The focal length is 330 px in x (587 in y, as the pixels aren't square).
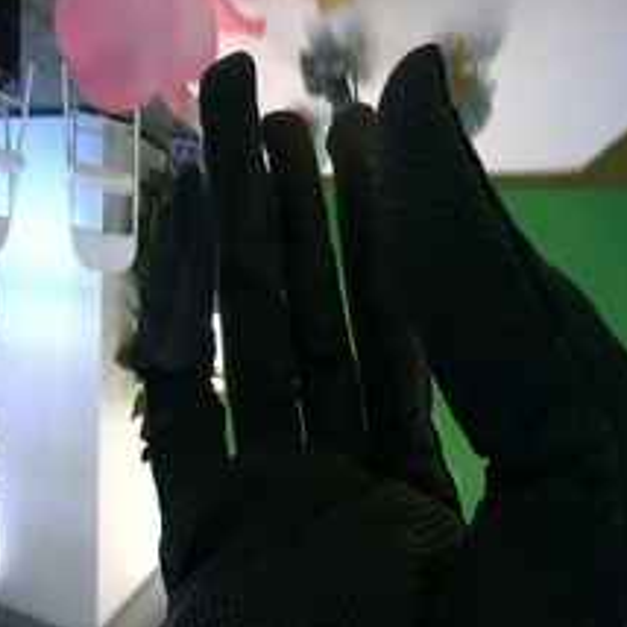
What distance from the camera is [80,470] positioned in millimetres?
2484

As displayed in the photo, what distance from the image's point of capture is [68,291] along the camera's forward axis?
2.478 m

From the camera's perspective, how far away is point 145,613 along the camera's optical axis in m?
2.929

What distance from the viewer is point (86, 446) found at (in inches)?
97.56

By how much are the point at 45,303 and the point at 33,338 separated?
0.180 meters

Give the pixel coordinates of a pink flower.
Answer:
(136, 36)

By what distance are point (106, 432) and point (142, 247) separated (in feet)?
2.756

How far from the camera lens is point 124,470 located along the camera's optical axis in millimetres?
2698

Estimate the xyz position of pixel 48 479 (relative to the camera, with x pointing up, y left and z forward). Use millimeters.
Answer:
(-708, 2014, 2511)

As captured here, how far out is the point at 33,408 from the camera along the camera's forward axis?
251.8 cm

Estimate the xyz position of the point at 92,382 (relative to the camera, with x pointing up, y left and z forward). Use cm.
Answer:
(-29.0, 165.4, 247.1)

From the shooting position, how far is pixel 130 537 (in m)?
2.764

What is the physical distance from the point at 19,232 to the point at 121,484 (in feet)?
4.367

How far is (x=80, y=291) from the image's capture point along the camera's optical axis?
2.470 m

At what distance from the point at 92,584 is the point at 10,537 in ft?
2.298
